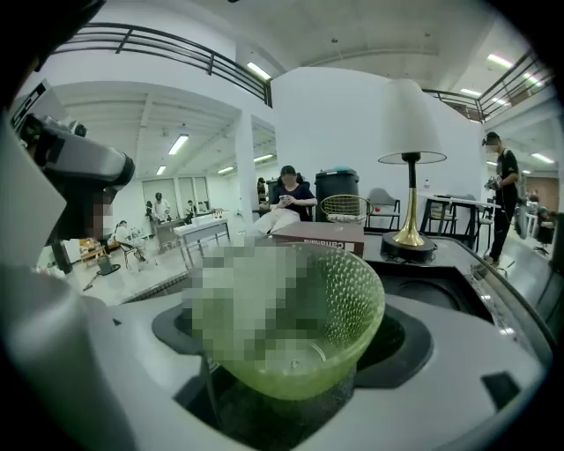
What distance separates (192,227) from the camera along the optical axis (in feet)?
4.92

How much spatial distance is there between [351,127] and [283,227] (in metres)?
2.48

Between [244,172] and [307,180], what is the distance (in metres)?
1.20

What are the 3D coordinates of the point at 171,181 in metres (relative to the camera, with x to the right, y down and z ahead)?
(-5.110, -1.987, 4.917)

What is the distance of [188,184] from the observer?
556.5 cm

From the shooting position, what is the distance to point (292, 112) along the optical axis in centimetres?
226.0

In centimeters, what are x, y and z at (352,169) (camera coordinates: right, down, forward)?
(87.5, -69.0, 150.2)

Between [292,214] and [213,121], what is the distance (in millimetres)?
2865

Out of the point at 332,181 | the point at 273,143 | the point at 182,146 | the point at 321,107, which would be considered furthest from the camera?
the point at 273,143

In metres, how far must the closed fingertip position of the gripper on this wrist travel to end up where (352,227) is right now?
0.33

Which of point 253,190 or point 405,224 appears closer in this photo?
point 405,224

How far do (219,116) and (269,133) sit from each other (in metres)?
1.57

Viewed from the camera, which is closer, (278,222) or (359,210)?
(278,222)

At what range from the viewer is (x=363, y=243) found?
257mm

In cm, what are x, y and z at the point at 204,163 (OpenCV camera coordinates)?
(-326.6, -252.9, 478.7)

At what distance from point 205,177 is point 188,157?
2455 millimetres

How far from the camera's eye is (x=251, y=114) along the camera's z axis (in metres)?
1.99

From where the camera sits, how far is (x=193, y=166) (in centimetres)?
478.1

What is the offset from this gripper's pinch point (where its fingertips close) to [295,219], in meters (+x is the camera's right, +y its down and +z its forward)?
(0.136, -0.097, 1.205)

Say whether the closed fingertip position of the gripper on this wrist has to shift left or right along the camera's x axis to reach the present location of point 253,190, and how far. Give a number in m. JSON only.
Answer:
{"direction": "left", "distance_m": 0.503}

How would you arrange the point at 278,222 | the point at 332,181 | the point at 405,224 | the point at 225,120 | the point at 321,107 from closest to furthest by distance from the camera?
the point at 405,224
the point at 278,222
the point at 332,181
the point at 321,107
the point at 225,120

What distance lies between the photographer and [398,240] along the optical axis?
25.2 cm

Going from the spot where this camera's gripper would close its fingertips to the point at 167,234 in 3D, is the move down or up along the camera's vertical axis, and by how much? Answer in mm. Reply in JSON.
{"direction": "down", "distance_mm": 224}

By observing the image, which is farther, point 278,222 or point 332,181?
point 332,181

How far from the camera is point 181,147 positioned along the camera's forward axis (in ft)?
9.90

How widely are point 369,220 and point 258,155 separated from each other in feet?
14.29

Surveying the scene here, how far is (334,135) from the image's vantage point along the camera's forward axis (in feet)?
6.63
